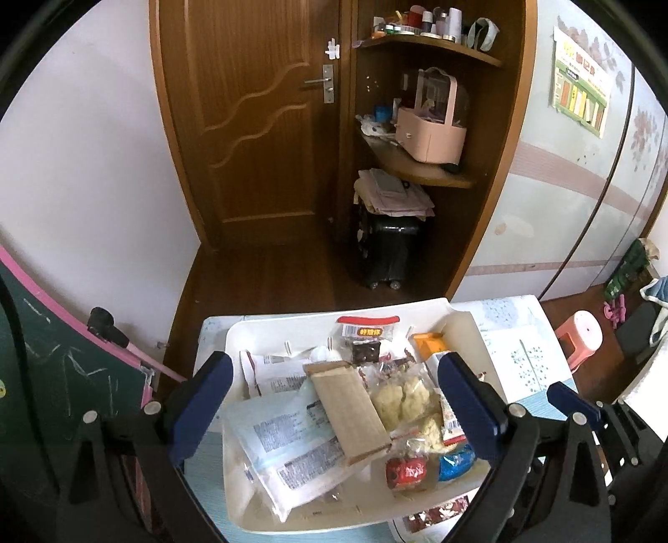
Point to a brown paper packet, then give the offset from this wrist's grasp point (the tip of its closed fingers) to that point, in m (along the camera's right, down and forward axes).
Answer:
(348,413), offset (0.018, 0.104, 0.121)

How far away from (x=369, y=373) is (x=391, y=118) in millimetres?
1057

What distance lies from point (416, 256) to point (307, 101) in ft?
2.966

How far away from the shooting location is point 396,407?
0.900ft

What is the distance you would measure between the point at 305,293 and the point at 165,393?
0.847m

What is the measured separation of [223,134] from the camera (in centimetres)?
100.7

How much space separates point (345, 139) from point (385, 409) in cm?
116.3

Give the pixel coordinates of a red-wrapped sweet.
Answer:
(407, 472)

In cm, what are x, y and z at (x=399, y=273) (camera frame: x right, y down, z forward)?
(33.8, -4.9, 125.8)

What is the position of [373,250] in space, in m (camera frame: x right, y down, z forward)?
(0.189, -0.150, 1.151)

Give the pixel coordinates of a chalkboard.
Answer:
(62, 376)

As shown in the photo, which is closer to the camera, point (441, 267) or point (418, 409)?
point (418, 409)

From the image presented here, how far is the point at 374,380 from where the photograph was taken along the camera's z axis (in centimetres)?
31.3

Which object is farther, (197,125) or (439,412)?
(197,125)

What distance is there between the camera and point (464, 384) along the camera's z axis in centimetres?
8.2

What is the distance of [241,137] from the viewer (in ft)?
3.409

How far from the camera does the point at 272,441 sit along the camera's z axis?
0.206 m

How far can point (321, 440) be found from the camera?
22.9 cm

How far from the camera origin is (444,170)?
72.9 centimetres

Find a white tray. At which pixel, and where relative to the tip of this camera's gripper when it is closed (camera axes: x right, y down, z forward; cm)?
(272, 323), offset (-7.3, 1.5, 17.5)

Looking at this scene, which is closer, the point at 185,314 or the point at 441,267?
the point at 441,267
